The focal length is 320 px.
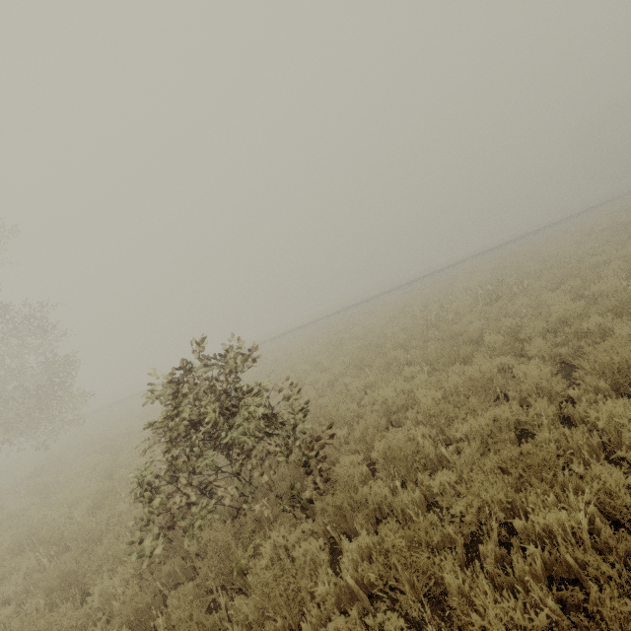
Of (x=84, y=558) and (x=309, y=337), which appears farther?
(x=309, y=337)

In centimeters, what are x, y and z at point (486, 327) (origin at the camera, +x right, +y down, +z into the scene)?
(490, 35, 903)

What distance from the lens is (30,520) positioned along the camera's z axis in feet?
28.0

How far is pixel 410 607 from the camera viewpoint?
10.1ft

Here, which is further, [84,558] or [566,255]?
[566,255]

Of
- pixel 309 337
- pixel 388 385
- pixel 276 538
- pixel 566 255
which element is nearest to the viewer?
pixel 276 538

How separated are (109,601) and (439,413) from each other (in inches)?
226

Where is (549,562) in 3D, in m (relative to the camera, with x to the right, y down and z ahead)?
(2.13, 2.25, 2.87)

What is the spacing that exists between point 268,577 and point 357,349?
10566 millimetres

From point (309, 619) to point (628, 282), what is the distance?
35.1ft

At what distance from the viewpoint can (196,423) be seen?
486 centimetres

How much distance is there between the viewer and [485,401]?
5.76 metres

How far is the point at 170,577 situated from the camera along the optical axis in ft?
15.4

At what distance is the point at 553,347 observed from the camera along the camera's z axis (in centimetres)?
693

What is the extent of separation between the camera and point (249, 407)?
14.6 ft

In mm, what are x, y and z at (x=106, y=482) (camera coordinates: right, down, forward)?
(-5912, 4738, 8945)

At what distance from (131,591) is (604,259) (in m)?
15.8

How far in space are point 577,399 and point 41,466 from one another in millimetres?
19709

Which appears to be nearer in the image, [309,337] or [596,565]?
[596,565]

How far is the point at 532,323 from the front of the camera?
23.4 feet

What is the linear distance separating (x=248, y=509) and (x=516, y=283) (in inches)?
475

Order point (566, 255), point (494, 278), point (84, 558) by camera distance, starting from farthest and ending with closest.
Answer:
point (494, 278)
point (566, 255)
point (84, 558)

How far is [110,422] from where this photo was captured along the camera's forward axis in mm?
20609
